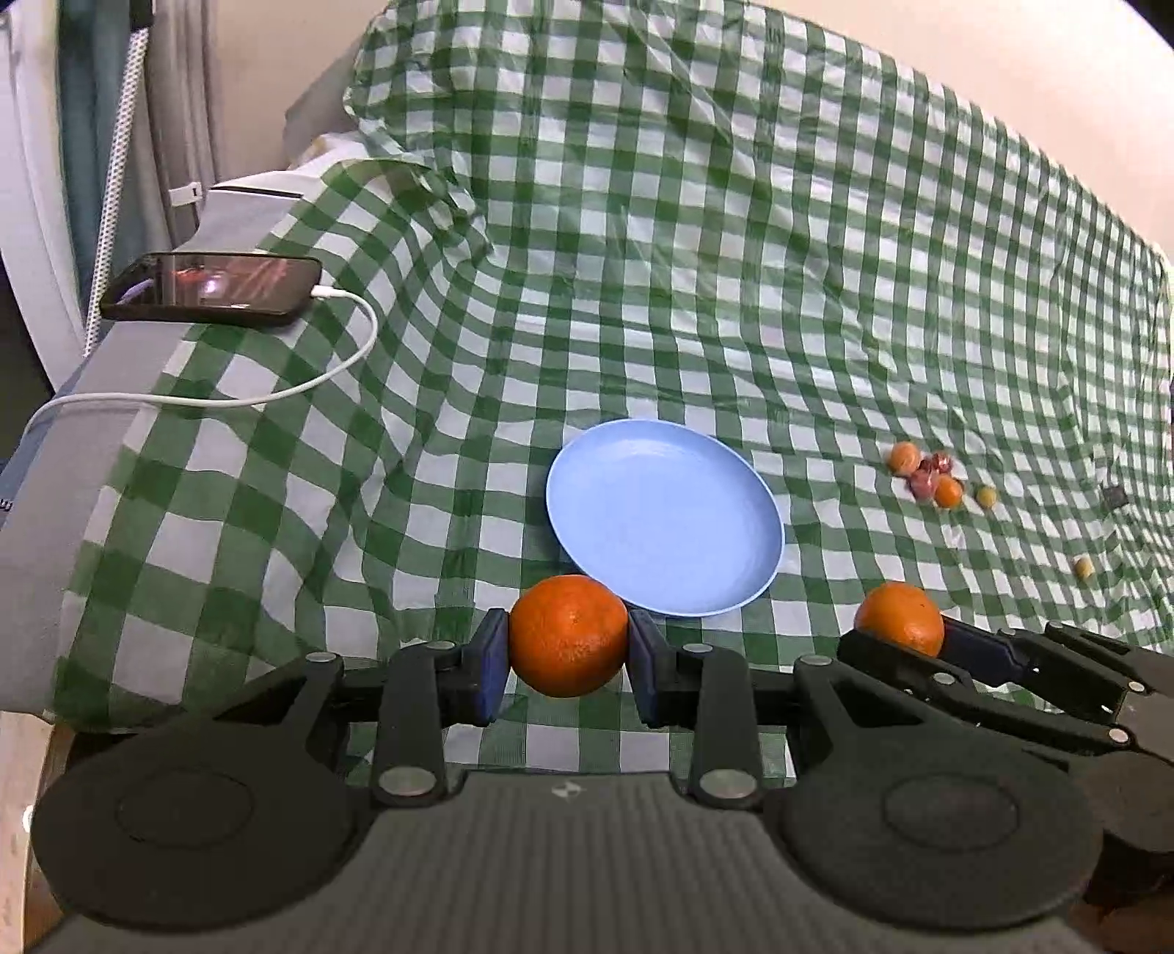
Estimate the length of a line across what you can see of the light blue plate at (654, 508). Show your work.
Real size ~ 20.1 cm
Opposite edges: (562, 448), (768, 584)
Apparent size = sqrt((768 - 562)**2 + (584 - 448)**2) = 247 px
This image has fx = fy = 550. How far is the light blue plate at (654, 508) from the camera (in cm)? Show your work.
Distance = focal length * real size / apparent size = 550 * 20.1 / 247 = 44.8 cm
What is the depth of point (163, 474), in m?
0.218
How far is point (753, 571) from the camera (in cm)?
41.8
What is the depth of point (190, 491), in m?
0.221
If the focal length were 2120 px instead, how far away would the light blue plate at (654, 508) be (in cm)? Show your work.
Distance = focal length * real size / apparent size = 2120 * 20.1 / 247 = 172.5 cm
